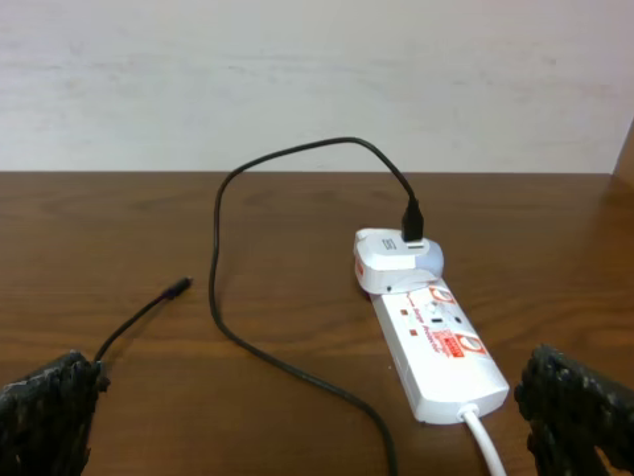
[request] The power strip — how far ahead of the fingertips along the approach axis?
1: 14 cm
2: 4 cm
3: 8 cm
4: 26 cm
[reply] 1
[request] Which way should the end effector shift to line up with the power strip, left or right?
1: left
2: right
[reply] 2
